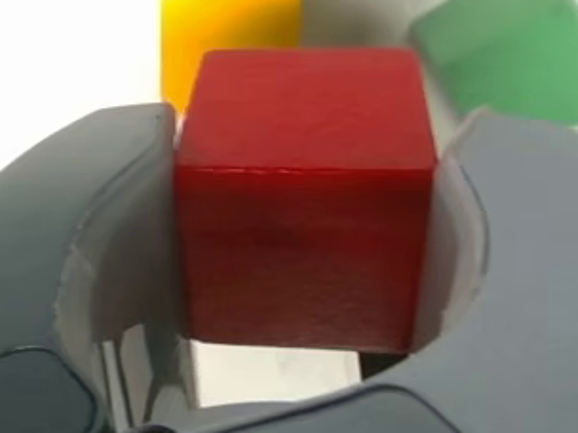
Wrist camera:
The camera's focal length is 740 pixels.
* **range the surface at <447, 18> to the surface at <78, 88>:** 12.7 cm
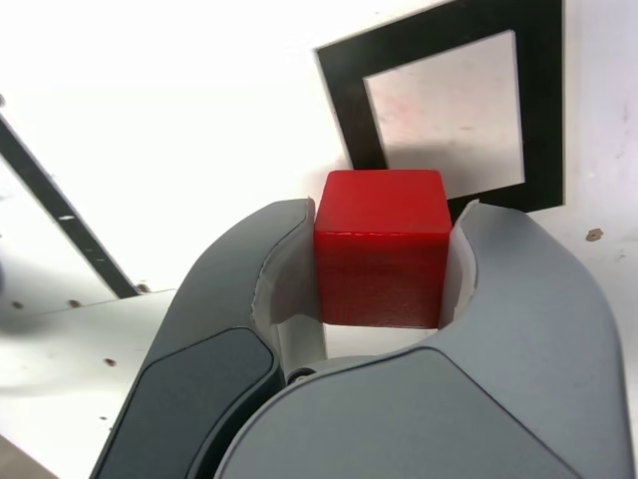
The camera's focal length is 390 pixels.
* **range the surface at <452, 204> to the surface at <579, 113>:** 6.7 cm
